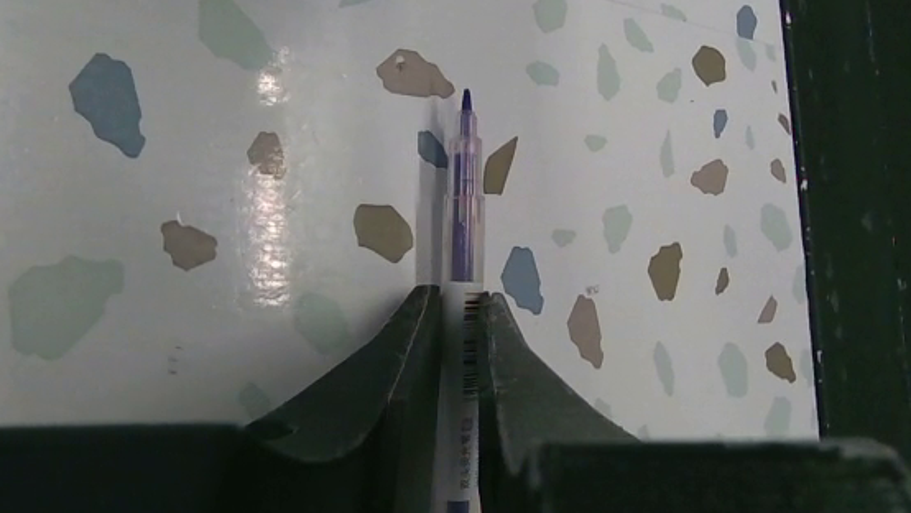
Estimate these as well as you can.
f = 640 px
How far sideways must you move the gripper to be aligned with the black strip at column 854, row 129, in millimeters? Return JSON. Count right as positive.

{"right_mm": 166}

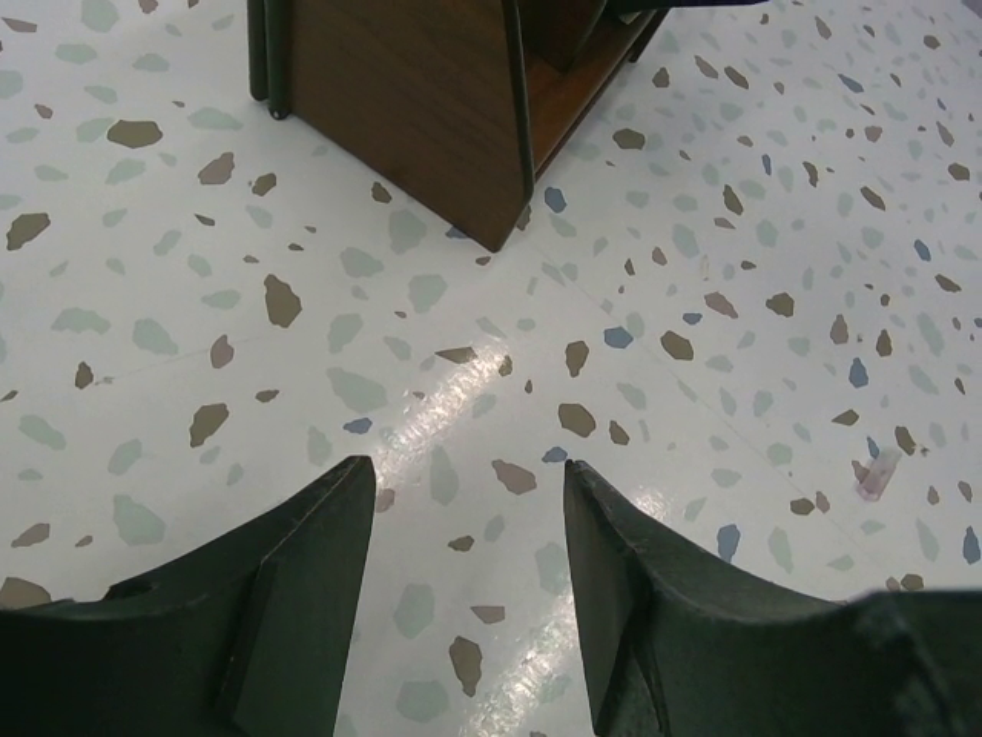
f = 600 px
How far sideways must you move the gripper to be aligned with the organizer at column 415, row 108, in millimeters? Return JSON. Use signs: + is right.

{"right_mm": -25}

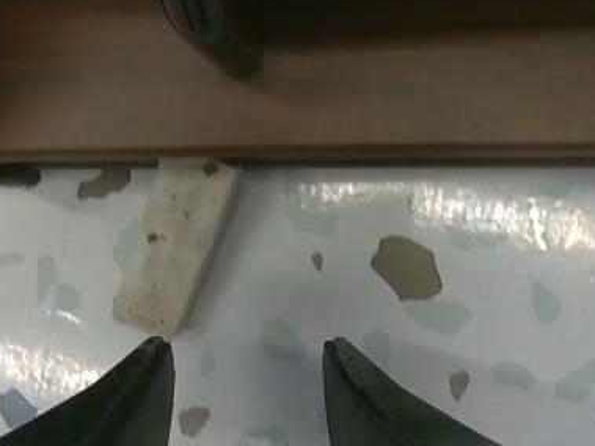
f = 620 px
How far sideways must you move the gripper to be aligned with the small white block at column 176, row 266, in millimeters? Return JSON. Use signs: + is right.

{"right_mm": -19}

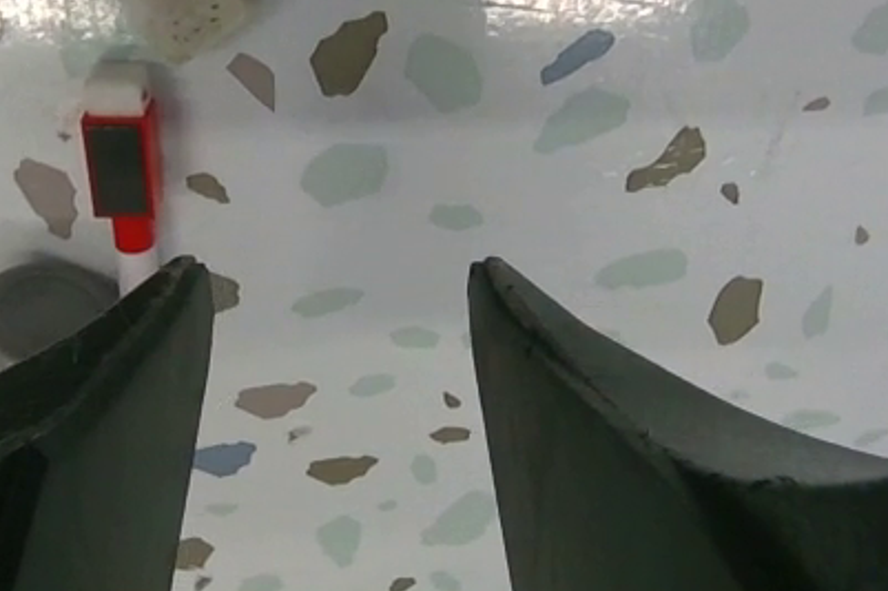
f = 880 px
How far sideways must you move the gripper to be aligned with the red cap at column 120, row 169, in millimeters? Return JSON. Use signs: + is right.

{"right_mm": -44}

